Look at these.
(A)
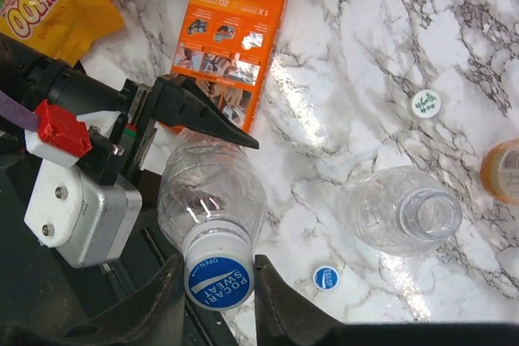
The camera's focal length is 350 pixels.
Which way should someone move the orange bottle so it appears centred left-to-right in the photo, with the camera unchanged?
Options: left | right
left
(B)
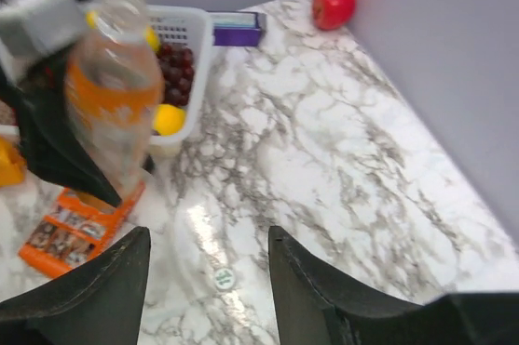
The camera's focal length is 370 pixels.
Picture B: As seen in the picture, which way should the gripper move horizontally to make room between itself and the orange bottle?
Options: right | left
right
